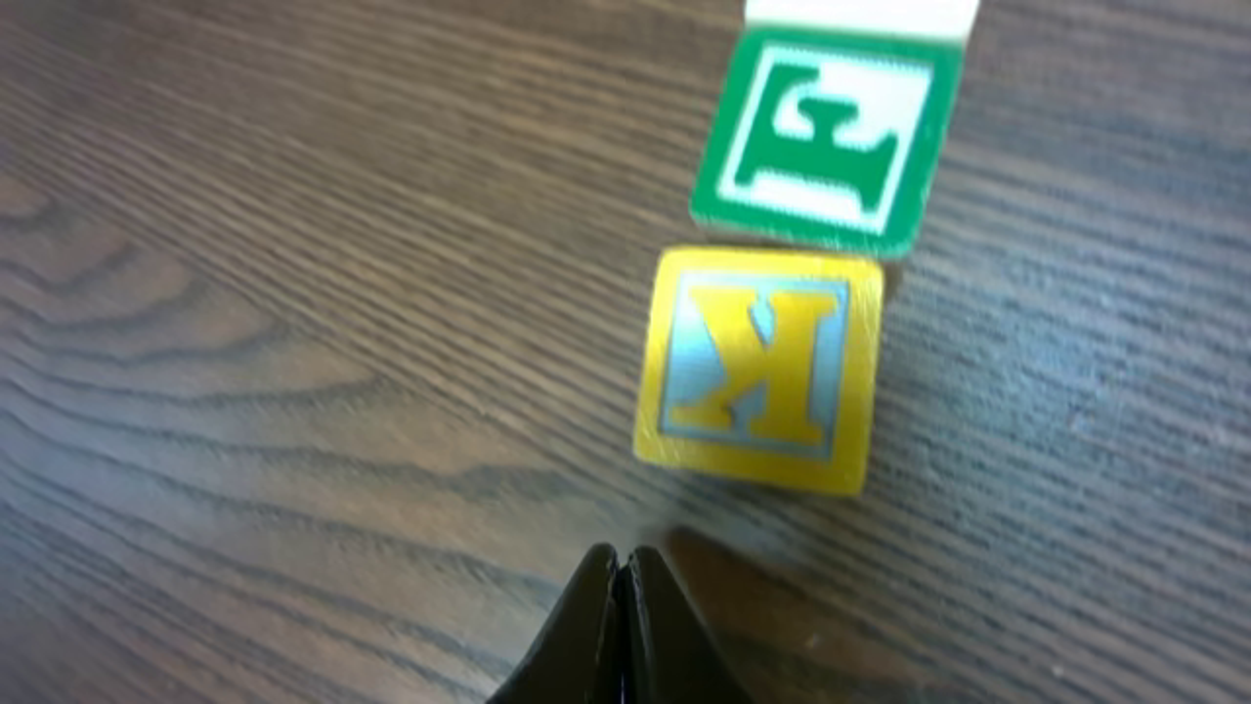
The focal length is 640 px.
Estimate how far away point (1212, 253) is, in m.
0.093
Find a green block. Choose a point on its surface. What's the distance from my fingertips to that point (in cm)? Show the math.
Where the fingertips would meet: pixel (618, 582), depth ≈ 9.5 cm
Green block: pixel (814, 178), depth ≈ 8.4 cm
Ahead = object depth − fingertip depth = 8.4 − 9.5 = -1.1 cm
Right of the fingertips ≈ 2.6 cm
Down from the fingertips ≈ -5.7 cm
Total distance = √(ahead² + right² + down²) = √((-1.1)² + 2.6² + (-5.7)²) = 6.4 cm
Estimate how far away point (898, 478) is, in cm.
10.2
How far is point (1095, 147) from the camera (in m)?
0.100
